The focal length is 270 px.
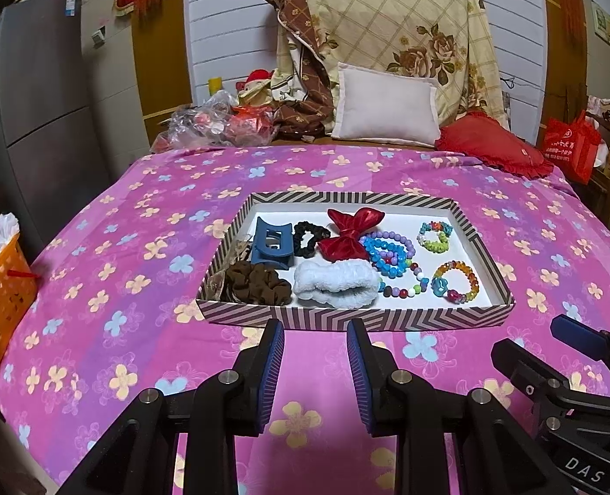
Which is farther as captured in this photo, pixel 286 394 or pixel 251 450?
pixel 286 394

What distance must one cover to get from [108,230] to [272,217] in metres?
0.366

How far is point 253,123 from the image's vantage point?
87.4 cm

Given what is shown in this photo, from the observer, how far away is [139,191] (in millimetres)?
574

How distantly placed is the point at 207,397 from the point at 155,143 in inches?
44.13

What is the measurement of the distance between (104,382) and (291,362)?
0.211 metres

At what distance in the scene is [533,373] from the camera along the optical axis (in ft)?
0.268

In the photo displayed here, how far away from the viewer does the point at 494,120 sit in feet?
2.499

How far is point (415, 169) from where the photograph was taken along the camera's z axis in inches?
20.85

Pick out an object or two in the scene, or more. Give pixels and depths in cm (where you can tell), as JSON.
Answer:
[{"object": "red bag", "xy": [573, 144]}, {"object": "red cushion", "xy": [490, 149], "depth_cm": 64.2}, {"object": "black scrunchie", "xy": [310, 236]}, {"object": "striped shallow box", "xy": [323, 318], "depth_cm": 23.6}, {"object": "grey fridge", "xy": [34, 110]}, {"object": "white fluffy band", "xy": [338, 286]}]

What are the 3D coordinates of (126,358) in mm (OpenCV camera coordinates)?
(-199, 119, 228)

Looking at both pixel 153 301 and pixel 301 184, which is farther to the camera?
pixel 301 184

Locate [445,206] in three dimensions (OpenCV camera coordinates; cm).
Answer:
(22.9, -7.0, 39.1)

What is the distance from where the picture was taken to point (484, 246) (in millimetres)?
285

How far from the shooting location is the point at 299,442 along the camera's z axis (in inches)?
6.64

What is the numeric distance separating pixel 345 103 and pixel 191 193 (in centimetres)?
69.2

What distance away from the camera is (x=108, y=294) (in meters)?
0.306

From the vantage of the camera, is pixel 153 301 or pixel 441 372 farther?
pixel 153 301
